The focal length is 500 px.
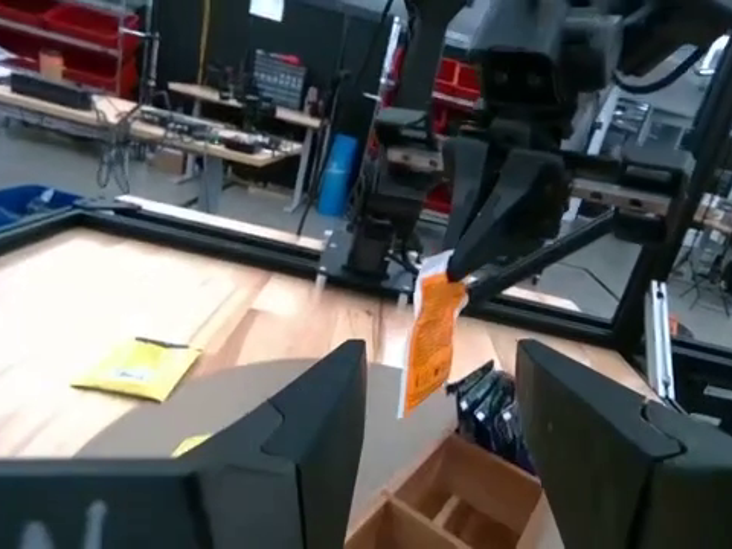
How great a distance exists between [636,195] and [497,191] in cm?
7.2

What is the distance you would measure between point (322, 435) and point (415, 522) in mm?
201

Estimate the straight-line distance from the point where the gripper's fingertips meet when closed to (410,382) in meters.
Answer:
0.142

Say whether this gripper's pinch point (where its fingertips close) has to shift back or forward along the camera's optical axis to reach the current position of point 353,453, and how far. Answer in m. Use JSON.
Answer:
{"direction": "back", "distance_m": 0.019}

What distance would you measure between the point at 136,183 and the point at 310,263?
124.79 inches

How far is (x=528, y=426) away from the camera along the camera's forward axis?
3.75 inches

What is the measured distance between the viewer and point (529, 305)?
68.6cm

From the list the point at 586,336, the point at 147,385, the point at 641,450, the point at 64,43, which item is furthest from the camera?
the point at 64,43

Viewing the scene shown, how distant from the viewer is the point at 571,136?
0.875 ft

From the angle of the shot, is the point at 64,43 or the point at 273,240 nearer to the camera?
the point at 273,240

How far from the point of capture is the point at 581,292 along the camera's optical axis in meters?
3.265

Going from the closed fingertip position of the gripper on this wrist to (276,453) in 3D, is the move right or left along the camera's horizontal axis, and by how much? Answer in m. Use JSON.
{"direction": "left", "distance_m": 0.028}

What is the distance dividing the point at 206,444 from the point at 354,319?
0.501 meters

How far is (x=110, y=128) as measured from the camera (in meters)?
1.829

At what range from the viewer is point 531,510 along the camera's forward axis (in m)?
0.285

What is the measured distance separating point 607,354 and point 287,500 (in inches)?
26.35

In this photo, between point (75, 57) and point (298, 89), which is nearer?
point (298, 89)

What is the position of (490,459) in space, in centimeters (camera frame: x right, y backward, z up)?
(7.6, -29.5, -11.3)

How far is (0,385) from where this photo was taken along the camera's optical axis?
0.340 meters

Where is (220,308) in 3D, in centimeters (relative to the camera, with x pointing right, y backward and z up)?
(-14.8, -51.5, -3.5)

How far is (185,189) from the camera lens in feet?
11.563

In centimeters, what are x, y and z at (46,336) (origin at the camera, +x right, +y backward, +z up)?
(-25.1, -40.3, -4.9)

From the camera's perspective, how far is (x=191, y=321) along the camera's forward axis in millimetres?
477

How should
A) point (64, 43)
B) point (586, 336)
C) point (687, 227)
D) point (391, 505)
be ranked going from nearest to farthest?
point (391, 505) → point (687, 227) → point (586, 336) → point (64, 43)

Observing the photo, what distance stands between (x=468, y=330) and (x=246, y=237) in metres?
0.325

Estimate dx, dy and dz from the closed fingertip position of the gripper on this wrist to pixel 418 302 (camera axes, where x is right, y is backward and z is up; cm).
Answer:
(0.8, -12.9, 0.6)

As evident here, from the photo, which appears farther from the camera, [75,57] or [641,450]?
[75,57]
